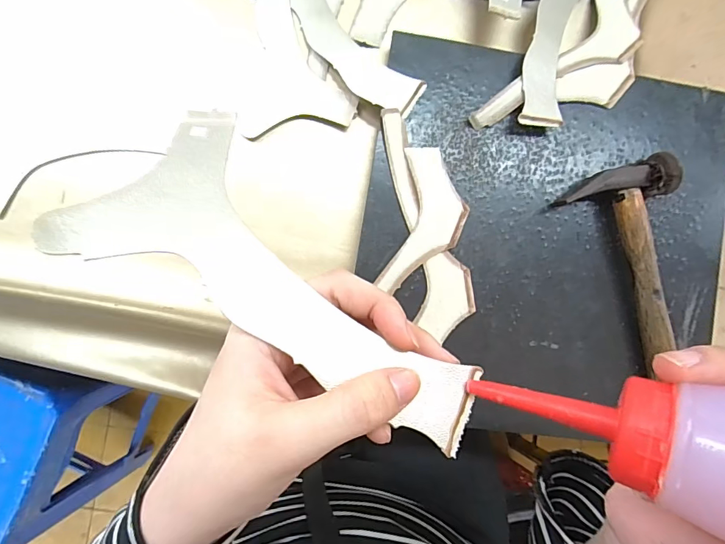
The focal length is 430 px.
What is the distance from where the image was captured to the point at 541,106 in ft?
1.08

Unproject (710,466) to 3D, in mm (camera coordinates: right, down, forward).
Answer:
(95, 53, 117)

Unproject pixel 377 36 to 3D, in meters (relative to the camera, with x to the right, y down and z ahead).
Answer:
(0.012, -0.195, 0.354)

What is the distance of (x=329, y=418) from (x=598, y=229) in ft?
0.98

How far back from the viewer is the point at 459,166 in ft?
1.11

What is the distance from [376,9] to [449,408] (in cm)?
32.9

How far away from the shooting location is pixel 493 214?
0.34 m

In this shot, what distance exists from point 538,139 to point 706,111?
0.486 ft

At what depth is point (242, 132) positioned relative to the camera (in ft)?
1.13

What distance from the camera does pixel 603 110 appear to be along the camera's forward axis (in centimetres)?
35.0

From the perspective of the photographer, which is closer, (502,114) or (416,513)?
(502,114)

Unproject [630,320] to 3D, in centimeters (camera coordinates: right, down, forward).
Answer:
(21.5, 3.9, 34.5)

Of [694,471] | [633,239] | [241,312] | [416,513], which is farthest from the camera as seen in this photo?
[416,513]

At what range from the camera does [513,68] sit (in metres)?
0.34

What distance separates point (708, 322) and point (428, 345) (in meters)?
0.31

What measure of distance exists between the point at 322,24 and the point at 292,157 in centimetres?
10.9

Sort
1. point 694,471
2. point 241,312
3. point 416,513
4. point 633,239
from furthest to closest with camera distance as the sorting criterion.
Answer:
point 416,513, point 633,239, point 241,312, point 694,471

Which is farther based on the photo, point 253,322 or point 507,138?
point 507,138

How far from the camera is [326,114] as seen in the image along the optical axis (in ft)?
1.15

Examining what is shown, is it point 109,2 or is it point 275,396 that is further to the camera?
point 109,2

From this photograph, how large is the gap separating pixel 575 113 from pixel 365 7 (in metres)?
0.19

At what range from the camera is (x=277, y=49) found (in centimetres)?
35.0

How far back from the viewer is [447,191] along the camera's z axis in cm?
33.5
